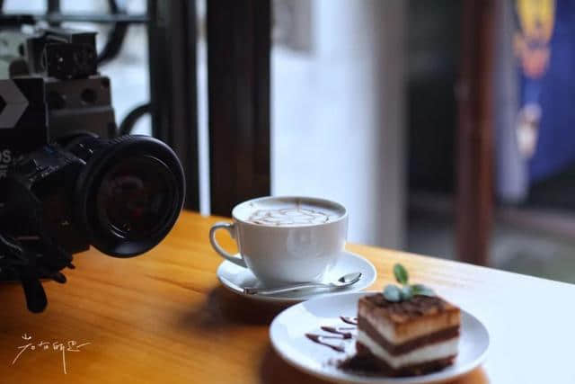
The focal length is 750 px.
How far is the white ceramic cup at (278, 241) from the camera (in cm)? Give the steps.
Edge pixels: (209, 239), (346, 239)
Real size ~ 12.7 cm
Apparent size = 346 - 209 = 137 px
Depth = focal length * real size / apparent size = 750 * 12.7 / 137 = 69.5 cm
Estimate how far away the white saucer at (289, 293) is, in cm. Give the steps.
Edge pixels: (220, 282), (376, 271)
Real size ~ 15.5 cm
Apparent size = sqrt((376 - 220)**2 + (282 - 271)**2) = 156 px
Depth = focal length * real size / apparent size = 750 * 15.5 / 156 = 74.5 cm
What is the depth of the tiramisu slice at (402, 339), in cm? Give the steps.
Edge pixels: (356, 336), (460, 336)
Real size ~ 7.4 cm
Apparent size = 460 - 356 = 104 px
Depth = focal length * real size / apparent size = 750 * 7.4 / 104 = 53.4 cm
